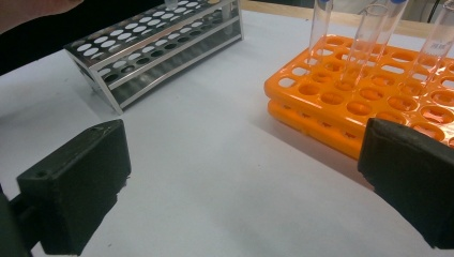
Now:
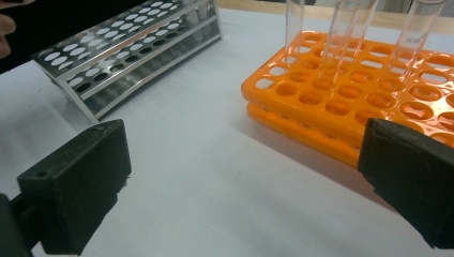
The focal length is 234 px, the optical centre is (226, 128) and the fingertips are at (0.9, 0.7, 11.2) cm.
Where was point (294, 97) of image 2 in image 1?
[316, 97]
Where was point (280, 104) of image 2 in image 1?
[301, 102]
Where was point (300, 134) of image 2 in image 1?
[319, 132]
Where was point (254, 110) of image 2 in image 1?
[274, 108]
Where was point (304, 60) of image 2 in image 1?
[326, 62]
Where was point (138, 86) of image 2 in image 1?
[161, 80]
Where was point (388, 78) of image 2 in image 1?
[409, 83]
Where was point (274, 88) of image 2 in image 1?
[296, 87]
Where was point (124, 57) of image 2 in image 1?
[149, 51]
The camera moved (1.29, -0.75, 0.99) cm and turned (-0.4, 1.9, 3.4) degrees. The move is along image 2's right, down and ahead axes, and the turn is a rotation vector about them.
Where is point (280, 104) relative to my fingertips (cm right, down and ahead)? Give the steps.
Same point in image 1: (301, 102)
Lens distortion: small, but the point shifts too little to triangulate reliably
Depth by eye: about 19.5 cm
Right of the camera = (x - centre x) * depth / focal length = (280 - 226) * 19.5 / 234 = 4.5 cm
Down from the camera = (y - centre y) * depth / focal length = (104 - 128) * 19.5 / 234 = -2.0 cm
From the fingertips = (right, down, depth) - fingertips = (4.5, -2.0, 19.5) - (0.9, 0.7, 11.2) = (3.6, -2.7, 8.3) cm
Between the fingers? no
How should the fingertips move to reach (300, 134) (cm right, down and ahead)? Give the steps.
Same point in image 1: (319, 132)
Lens distortion: small, but the point shifts too little to triangulate reliably
Depth by eye: about 20.2 cm
Right of the camera = (x - centre x) * depth / focal length = (300 - 226) * 20.2 / 234 = 6.4 cm
Down from the camera = (y - centre y) * depth / focal length = (134 - 128) * 20.2 / 234 = 0.5 cm
From the fingertips = (right, down, depth) - fingertips = (6.4, 0.5, 20.2) - (0.9, 0.7, 11.2) = (5.5, -0.2, 9.0) cm
Between the fingers? no
